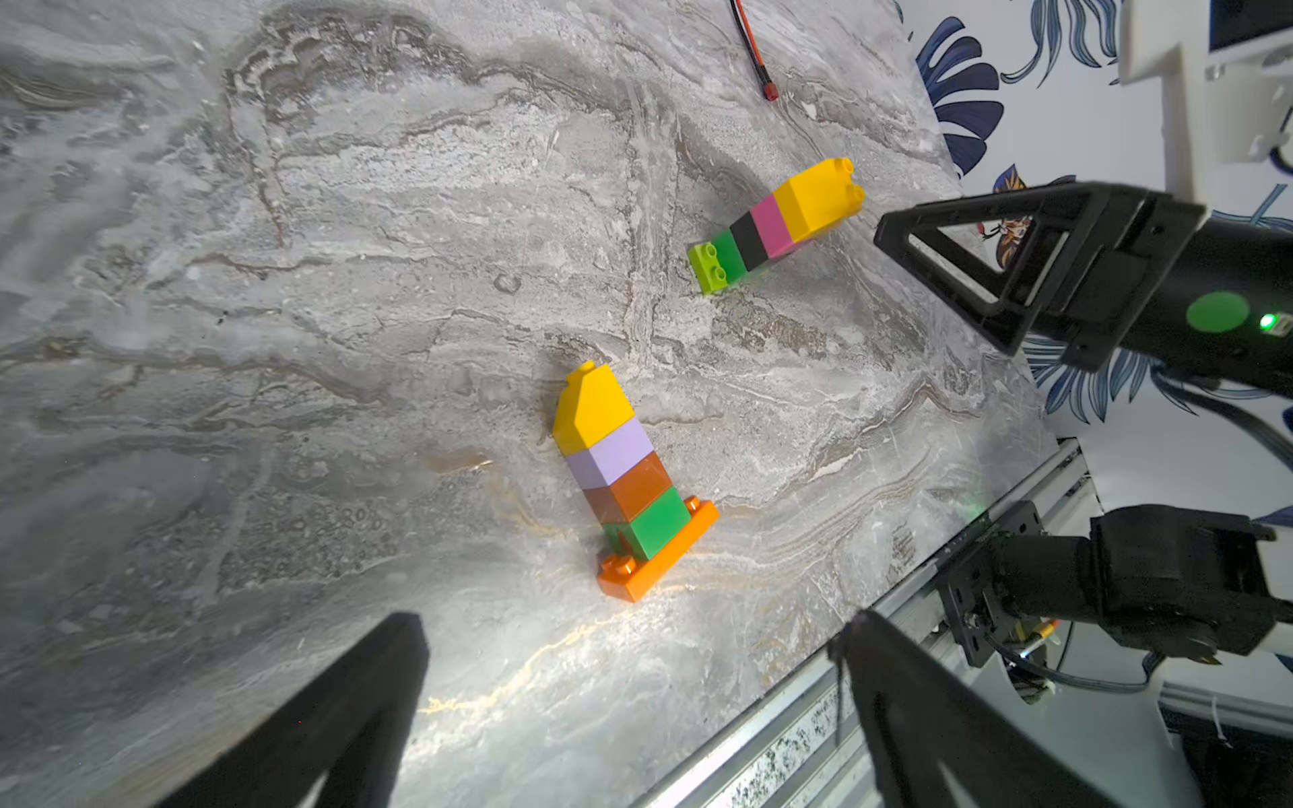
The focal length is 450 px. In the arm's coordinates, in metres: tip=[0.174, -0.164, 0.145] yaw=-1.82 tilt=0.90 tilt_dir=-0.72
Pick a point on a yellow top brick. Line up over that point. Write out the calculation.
Yellow top brick: pixel (594, 408)
Spot straight below the gripper: (491, 582)
Error right in the picture ≈ 0.038 m
Error up in the picture ≈ 0.076 m
Picture right, in the arm's axes = (cos(yaw), sin(yaw)) = (cos(-1.82), sin(-1.82)) = (-0.247, -0.969)
Picture up, in the arm's axes = (-sin(yaw), cos(yaw)) = (0.969, -0.247)
Move = error right * picture right + error up * picture up = 0.038 * (-0.247, -0.969) + 0.076 * (0.969, -0.247) = (0.064, -0.056) m
Target = tip + move = (0.174, -0.164) + (0.064, -0.056) = (0.238, -0.220) m
Length of the move = sqrt(0.064^2 + (-0.056)^2) = 0.085 m
Lined up before moving (within 0.02 m)? 0.085 >= 0.02, so no
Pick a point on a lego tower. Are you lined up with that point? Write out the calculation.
Lego tower: pixel (653, 526)
Spot straight below the gripper: (491, 582)
Error right in the picture ≈ 0.070 m
Error up in the picture ≈ 0.023 m
Picture right, in the arm's axes = (cos(yaw), sin(yaw)) = (cos(-1.82), sin(-1.82)) = (-0.247, -0.969)
Picture up, in the arm's axes = (-sin(yaw), cos(yaw)) = (0.969, -0.247)
Move = error right * picture right + error up * picture up = 0.070 * (-0.247, -0.969) + 0.023 * (0.969, -0.247) = (0.005, -0.074) m
Target = tip + move = (0.174, -0.164) + (0.005, -0.074) = (0.179, -0.238) m
Length of the move = sqrt(0.005^2 + (-0.074)^2) = 0.074 m
Lined up (within 0.02 m)? 0.074 >= 0.02, so no
